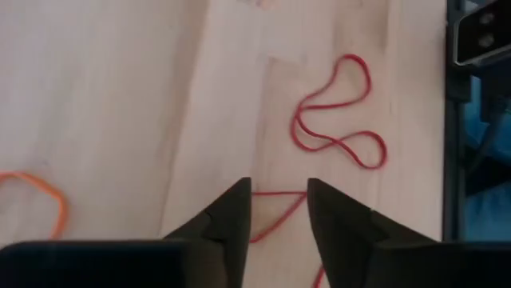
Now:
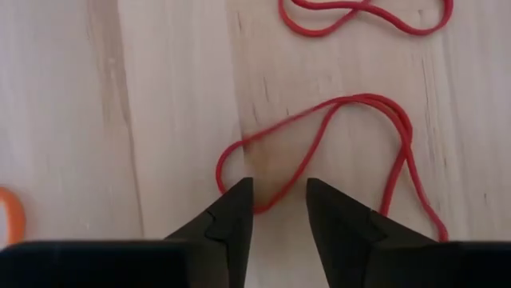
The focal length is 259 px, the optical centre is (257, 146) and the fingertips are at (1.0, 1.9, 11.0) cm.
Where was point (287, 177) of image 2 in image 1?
[273, 221]
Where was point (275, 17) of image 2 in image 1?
[287, 132]
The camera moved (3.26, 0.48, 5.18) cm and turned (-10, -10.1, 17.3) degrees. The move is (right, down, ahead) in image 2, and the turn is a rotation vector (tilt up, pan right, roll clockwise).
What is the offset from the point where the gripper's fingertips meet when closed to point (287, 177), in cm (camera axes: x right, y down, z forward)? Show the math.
Match in image 1: (273, 221)
Lens distortion: small
With the camera's turn undone = (273, 221) rotated by (10, 10.1, -17.3) degrees = (333, 161)
Parallax in x = 333 - 287 = 46 px
Pixels from centre = 333 - 257 = 76 px
Depth = (focal length * move right - pixels from centre * move ahead) / parallax = (259 * 3.26 - 76 * 5.18) / 46 = (844.34 - 393.68) / 46 = 450.66 / 46 = 9.8 cm
Right of the camera = (x - centre x) * depth / focal length = (287 - 257) * 9.8 / 259 = 1.1 cm
Down from the camera = (y - centre y) * depth / focal length = (177 - 146) * 9.8 / 259 = 1.2 cm
Offset = (right, down, depth) - fingertips = (1.1, 1.2, 9.8) - (1.0, 1.9, 11.0) = (0.1, -0.7, -1.2) cm
Between the fingers? maybe
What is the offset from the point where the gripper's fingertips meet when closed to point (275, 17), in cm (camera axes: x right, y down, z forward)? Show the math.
Match in image 1: (287, 132)
Lens distortion: small
With the camera's turn undone = (287, 132) rotated by (10, 10.1, -17.3) degrees = (323, 69)
Parallax in y = 69 - 17 = 52 px
Pixels from centre = 69 - 146 = -77 px
Depth = (focal length * move down - pixels from centre * move ahead) / parallax = (259 * 0.48 - (-77) * 5.18) / 52 = (124.32 - (-398.86)) / 52 = 523.18 / 52 = 10.1 cm
Right of the camera = (x - centre x) * depth / focal length = (275 - 257) * 10.1 / 259 = 0.7 cm
Down from the camera = (y - centre y) * depth / focal length = (17 - 146) * 10.1 / 259 = -5.0 cm
Offset = (right, down, depth) - fingertips = (0.7, -5.0, 10.1) - (1.0, 1.9, 11.0) = (-0.3, -6.9, -0.9) cm
Between the fingers? no
